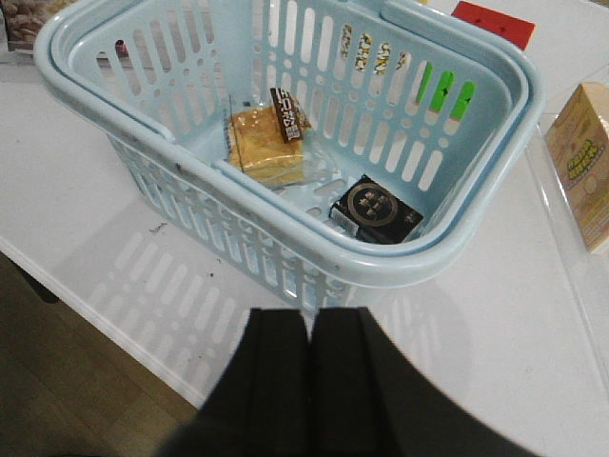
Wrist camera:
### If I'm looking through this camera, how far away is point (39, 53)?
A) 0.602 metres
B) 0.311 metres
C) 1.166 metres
B) 0.311 metres

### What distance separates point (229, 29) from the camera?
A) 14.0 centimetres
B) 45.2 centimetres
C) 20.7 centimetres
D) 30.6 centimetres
B) 45.2 centimetres

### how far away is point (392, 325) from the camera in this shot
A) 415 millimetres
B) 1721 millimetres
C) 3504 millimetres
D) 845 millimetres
A) 415 millimetres

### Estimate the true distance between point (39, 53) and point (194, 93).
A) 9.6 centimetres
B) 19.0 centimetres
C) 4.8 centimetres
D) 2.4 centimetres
B) 19.0 centimetres

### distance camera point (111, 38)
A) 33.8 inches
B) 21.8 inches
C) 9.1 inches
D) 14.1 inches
D) 14.1 inches

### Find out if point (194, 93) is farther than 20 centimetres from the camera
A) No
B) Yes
B) Yes

